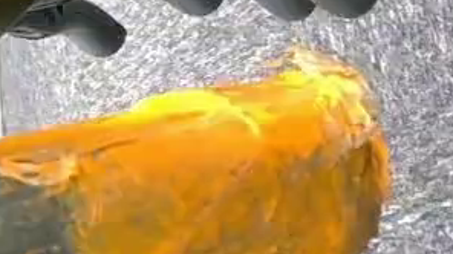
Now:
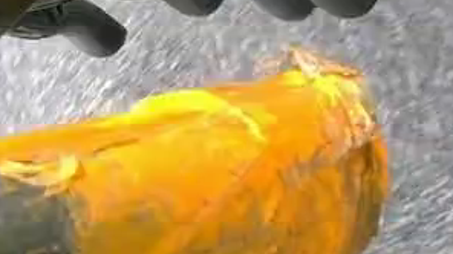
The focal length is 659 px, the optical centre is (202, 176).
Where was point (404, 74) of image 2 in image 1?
out of view
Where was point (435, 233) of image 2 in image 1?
out of view
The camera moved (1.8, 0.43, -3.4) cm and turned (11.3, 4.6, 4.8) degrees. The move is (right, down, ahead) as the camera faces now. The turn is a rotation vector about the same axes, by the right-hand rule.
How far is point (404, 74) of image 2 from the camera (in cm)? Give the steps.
Match in image 1: out of view, so can't triangulate
Depth ≈ 63.8 cm
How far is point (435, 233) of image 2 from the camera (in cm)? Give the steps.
Match in image 1: out of view, so can't triangulate
Depth ≈ 60.3 cm
